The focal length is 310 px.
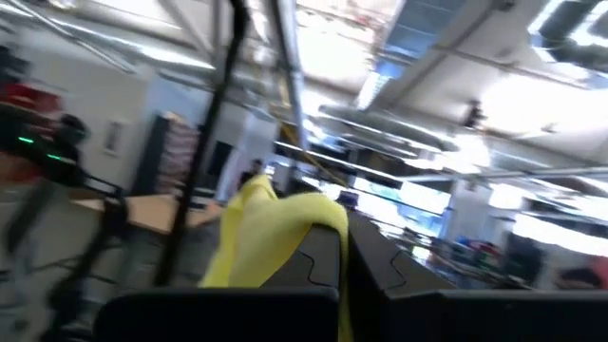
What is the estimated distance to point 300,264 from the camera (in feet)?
0.22

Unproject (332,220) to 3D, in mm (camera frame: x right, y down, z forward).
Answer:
(8, 15, 94)

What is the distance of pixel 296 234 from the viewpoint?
98 mm

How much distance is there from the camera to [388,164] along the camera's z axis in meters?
5.47

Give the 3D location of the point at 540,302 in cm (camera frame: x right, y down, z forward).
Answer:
(2.6, 1.5, 3.4)

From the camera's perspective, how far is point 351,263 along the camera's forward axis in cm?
8.3

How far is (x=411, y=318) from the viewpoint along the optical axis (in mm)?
47

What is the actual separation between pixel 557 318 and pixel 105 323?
0.170 ft

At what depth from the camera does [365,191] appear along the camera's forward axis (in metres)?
5.39

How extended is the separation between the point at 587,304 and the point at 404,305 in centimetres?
2.4

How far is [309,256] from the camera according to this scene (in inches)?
2.82

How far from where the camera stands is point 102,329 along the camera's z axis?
0.117ft

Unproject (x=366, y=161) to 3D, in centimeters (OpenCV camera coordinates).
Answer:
(108.9, -20.2, 549.8)

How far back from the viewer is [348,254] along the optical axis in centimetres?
8.5
